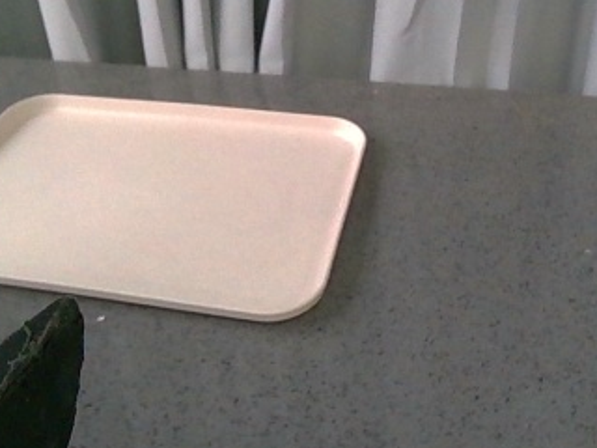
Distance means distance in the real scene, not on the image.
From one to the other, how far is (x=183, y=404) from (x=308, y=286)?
0.107m

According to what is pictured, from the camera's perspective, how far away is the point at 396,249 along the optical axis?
19.12 inches

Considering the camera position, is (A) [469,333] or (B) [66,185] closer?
(A) [469,333]

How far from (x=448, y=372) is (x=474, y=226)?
0.427 ft

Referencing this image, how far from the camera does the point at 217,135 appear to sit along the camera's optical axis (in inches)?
23.90

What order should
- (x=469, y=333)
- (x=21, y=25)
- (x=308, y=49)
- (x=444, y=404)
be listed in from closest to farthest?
1. (x=444, y=404)
2. (x=469, y=333)
3. (x=308, y=49)
4. (x=21, y=25)

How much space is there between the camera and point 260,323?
43.8 cm

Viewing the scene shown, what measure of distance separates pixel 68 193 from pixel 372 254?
230 millimetres

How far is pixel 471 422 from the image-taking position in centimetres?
37.7

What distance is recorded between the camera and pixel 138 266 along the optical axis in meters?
0.482

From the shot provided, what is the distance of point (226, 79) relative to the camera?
0.690 m

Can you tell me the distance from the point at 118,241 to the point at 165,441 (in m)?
0.166

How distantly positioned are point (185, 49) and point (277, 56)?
0.303 ft

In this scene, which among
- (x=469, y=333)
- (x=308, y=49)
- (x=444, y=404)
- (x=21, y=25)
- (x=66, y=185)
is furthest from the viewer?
(x=21, y=25)

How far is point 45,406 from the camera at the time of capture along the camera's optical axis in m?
0.090

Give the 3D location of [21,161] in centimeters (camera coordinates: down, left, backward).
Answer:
(-5.0, 21.6, -58.7)

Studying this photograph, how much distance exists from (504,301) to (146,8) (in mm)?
427

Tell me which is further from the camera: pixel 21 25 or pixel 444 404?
pixel 21 25

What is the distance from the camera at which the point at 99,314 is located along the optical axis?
17.71 inches

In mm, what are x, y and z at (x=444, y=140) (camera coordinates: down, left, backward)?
(-67, -118, -590)

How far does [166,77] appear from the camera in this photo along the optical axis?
0.698 metres

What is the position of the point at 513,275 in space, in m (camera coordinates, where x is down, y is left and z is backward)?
(0.031, -0.134, -0.460)
